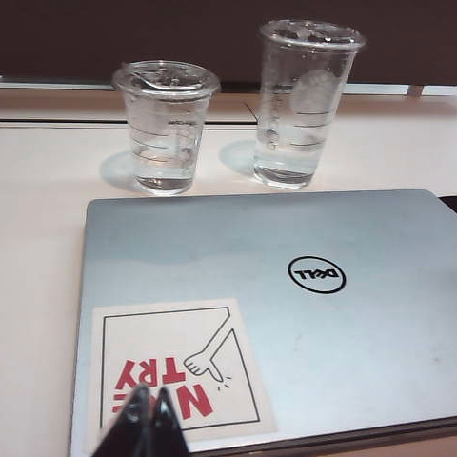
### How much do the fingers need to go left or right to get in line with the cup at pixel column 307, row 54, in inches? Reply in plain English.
4.1 inches to the right, approximately.

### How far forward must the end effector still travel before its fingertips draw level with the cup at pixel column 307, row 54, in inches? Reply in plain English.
Roughly 13.3 inches.

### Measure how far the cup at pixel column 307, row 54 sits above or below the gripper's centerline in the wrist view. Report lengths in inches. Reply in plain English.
You need 1.2 inches up.

